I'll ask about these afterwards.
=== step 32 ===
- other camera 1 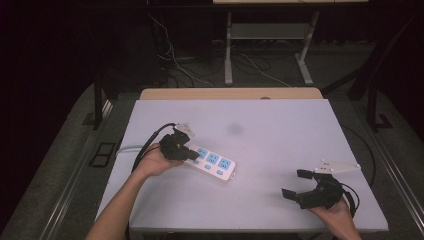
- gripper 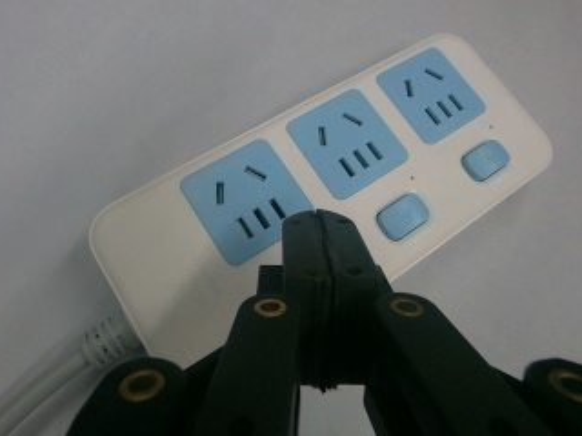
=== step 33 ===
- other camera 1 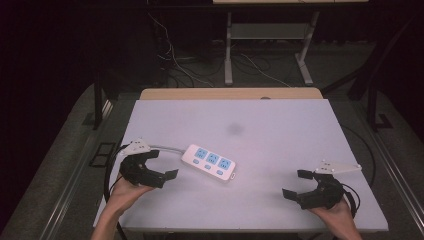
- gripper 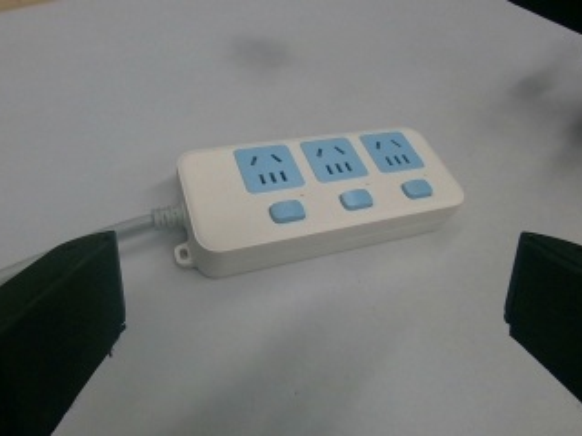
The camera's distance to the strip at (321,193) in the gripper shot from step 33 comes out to 22.5 cm.
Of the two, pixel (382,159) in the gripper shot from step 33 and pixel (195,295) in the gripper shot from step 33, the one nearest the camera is pixel (195,295) in the gripper shot from step 33.
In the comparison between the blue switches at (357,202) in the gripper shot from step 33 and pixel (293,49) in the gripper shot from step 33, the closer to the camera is the blue switches at (357,202) in the gripper shot from step 33.
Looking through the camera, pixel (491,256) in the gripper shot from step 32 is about 17.2 cm away.
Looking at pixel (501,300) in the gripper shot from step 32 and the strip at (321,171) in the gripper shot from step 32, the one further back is pixel (501,300) in the gripper shot from step 32.
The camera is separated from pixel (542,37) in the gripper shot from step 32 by 21.4 cm.
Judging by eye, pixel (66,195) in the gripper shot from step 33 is 22.9 cm from the camera.
